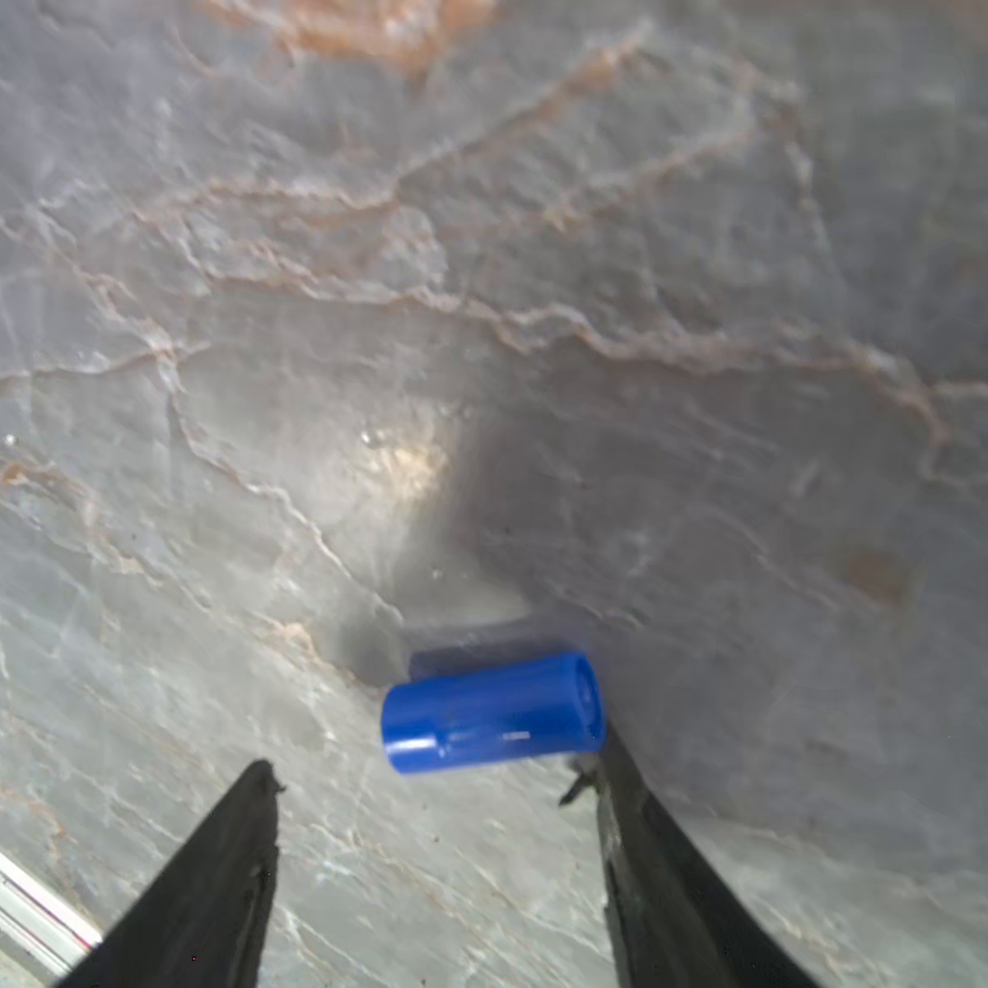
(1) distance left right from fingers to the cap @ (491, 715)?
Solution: Right: 10 millimetres
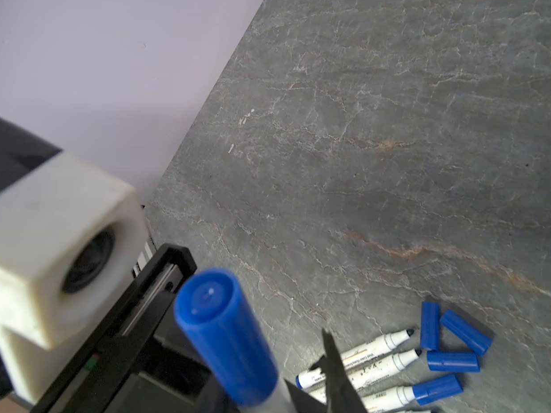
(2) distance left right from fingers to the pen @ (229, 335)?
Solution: Left: 9 millimetres
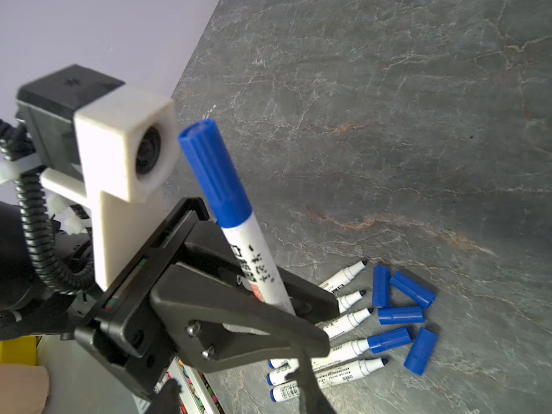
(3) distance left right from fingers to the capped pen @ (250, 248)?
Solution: Right: 6 millimetres
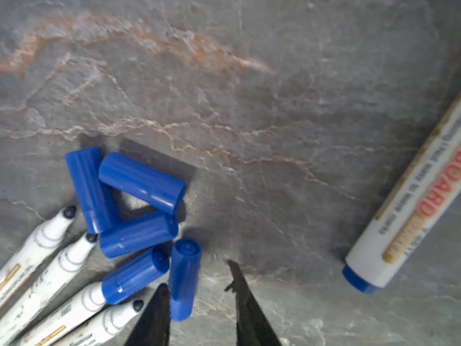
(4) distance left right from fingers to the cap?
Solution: Left: 31 millimetres
